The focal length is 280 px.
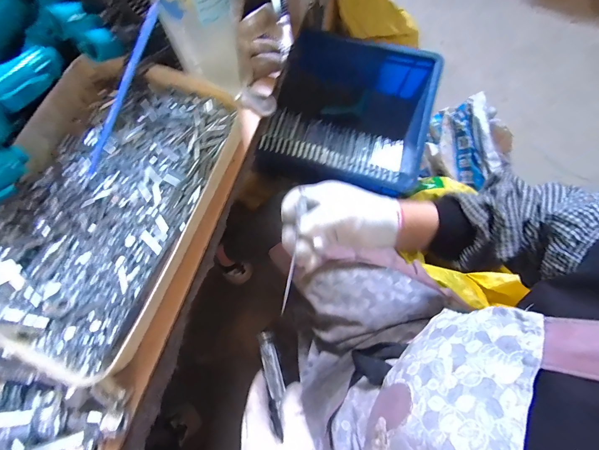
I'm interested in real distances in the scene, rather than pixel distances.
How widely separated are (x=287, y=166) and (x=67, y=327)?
1.498 feet

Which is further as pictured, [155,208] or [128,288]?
[155,208]

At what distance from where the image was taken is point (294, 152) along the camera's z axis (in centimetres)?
61.3

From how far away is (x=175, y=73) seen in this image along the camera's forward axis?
33.7 centimetres

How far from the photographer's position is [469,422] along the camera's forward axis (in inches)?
7.42

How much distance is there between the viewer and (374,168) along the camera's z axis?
62.6 centimetres

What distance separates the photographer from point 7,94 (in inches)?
11.15

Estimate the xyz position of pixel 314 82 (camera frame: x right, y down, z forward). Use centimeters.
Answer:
(3.6, -33.9, 67.6)

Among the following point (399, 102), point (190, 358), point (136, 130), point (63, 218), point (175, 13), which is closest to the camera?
point (175, 13)

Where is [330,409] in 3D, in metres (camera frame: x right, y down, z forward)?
(0.043, 0.256, 0.396)

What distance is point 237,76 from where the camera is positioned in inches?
14.51

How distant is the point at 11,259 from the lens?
285 mm

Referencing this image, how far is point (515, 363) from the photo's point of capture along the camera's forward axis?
19.2 centimetres

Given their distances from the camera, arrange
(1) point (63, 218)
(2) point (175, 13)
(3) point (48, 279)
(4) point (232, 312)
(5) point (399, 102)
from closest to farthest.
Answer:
(2) point (175, 13)
(3) point (48, 279)
(1) point (63, 218)
(5) point (399, 102)
(4) point (232, 312)

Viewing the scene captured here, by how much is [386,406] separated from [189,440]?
2.331ft

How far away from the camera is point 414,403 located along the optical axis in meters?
0.229

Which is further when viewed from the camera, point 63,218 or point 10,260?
point 63,218

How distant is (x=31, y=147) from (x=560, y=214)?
0.580 m

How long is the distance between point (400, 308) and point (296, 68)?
1.857ft

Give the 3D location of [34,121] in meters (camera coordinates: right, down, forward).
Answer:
(-0.314, -0.122, 0.336)

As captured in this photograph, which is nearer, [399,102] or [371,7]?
[399,102]

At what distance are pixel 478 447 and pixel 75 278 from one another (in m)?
0.366
